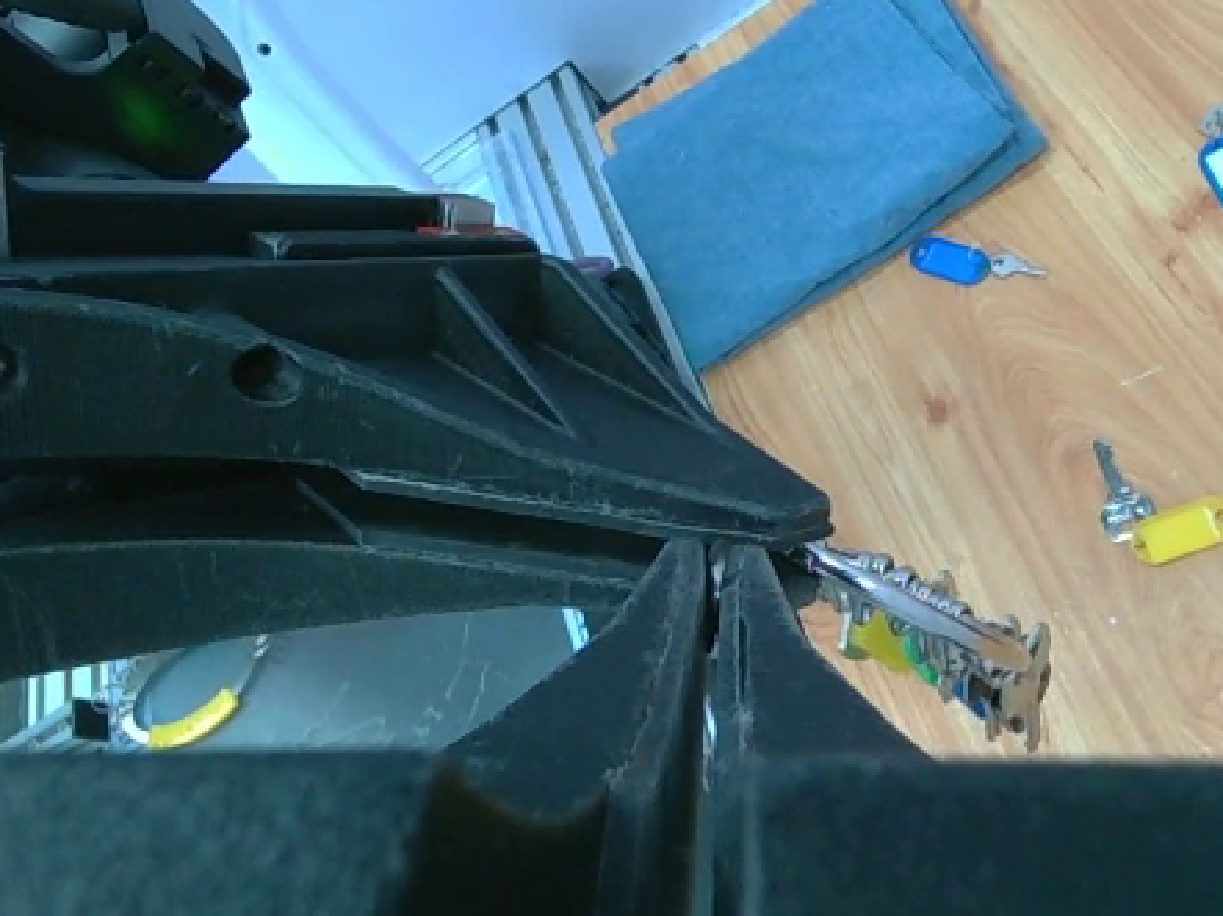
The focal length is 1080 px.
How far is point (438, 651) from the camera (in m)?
0.662
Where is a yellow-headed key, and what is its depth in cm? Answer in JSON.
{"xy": [1205, 521], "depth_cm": 49.5}
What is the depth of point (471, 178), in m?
0.819
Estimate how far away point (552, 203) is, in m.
0.769
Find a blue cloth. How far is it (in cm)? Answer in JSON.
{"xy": [806, 161], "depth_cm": 65.6}
